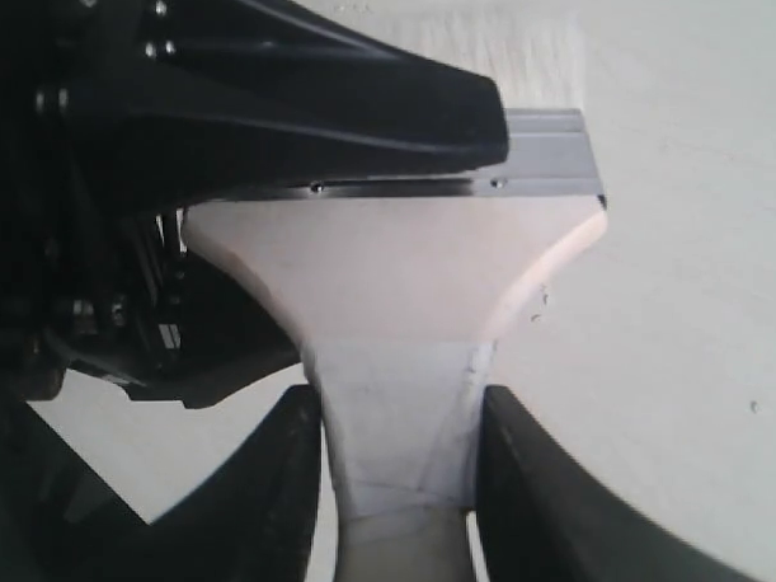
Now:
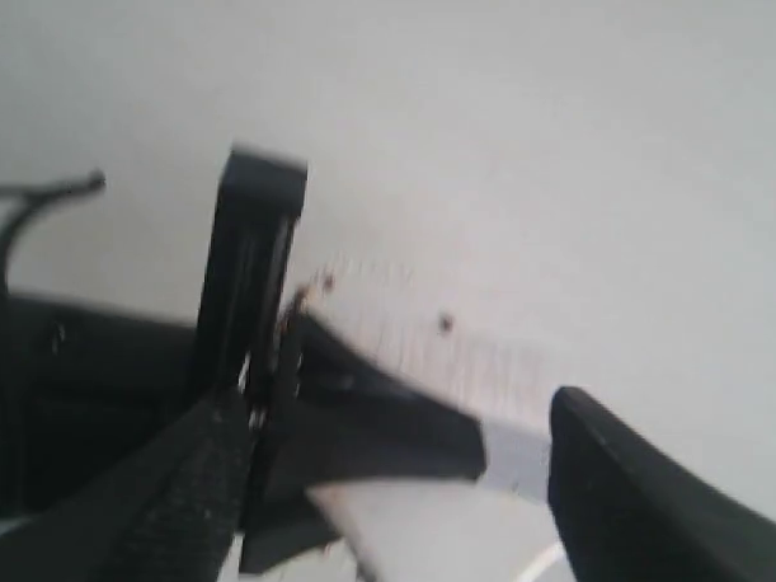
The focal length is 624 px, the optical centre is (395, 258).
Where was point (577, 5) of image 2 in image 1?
out of view
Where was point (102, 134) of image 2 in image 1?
out of view
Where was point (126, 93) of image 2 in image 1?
out of view
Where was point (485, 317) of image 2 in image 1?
[461, 51]
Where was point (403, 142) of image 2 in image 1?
out of view
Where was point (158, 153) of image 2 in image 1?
out of view
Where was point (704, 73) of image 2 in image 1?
out of view
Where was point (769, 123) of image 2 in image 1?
out of view
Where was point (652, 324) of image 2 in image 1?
[666, 9]
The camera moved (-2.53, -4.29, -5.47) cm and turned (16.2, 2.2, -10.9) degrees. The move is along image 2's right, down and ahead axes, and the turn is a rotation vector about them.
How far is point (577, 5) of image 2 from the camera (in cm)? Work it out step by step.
In image 1: out of view, so can't triangulate
Estimated depth ≈ 46.1 cm
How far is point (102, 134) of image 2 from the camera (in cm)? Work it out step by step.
In image 1: out of view, so can't triangulate
Estimated depth ≈ 57.1 cm
